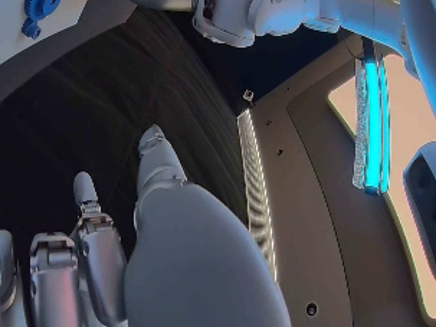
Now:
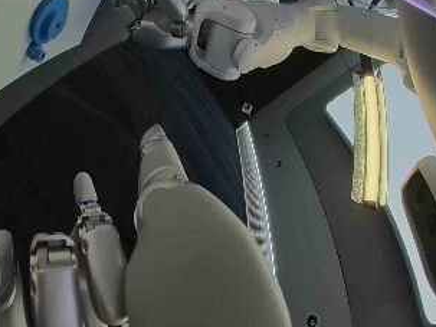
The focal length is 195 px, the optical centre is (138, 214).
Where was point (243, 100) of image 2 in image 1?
[245, 86]
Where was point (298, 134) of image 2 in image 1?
[300, 123]
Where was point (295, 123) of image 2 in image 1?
[297, 111]
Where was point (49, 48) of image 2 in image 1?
[45, 25]
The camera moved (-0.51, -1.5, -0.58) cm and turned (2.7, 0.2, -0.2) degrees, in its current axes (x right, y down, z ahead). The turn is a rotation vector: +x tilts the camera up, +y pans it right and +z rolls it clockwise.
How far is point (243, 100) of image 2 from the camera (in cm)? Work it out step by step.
Match in image 1: (245, 86)
Lens distortion: too large to triangulate
Estimated depth ≈ 296.7 cm
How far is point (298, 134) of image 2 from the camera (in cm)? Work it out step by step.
Match in image 1: (300, 123)
Lens distortion: too large to triangulate
Estimated depth ≈ 197.4 cm
